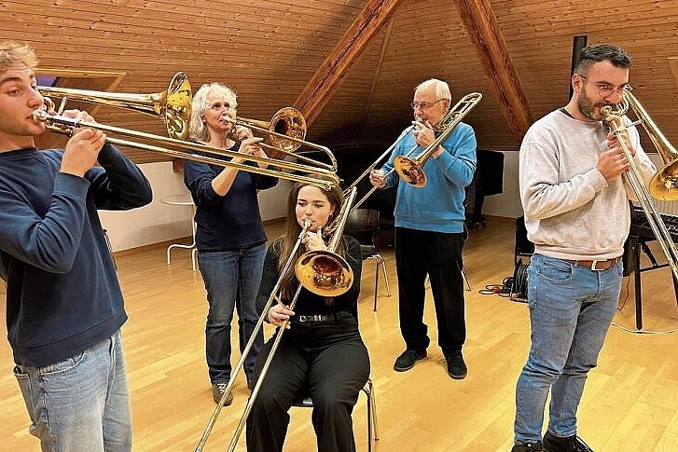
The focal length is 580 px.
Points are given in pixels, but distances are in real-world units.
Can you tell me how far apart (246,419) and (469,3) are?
157 inches

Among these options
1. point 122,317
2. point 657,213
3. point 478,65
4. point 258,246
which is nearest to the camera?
point 122,317

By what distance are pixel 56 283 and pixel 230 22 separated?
365cm

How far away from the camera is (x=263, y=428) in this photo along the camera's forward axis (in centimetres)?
189

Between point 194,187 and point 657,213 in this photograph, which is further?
point 194,187

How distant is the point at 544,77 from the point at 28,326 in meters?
5.44

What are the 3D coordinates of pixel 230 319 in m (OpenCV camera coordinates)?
(-0.52, 0.45, 2.79)

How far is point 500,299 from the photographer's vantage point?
14.4 feet

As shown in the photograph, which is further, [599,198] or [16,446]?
[16,446]

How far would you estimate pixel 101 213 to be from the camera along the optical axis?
5.72m

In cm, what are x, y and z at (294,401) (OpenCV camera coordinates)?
(-15, 58, 194)

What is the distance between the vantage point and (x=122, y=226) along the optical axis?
234 inches

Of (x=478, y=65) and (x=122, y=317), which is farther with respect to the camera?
(x=478, y=65)

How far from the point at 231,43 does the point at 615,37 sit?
3161mm

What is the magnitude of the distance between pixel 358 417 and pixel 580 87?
1.70 meters

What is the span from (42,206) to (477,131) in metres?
6.45

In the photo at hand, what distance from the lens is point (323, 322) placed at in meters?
2.11

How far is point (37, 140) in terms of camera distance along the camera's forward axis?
4.70m

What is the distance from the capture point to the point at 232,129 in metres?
2.60

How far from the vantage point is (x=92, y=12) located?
3.79 metres

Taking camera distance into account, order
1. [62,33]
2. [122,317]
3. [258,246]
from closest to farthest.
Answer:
[122,317]
[258,246]
[62,33]

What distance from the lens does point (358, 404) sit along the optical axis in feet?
9.22

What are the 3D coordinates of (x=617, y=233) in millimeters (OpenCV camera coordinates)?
(935, 25, 1956)
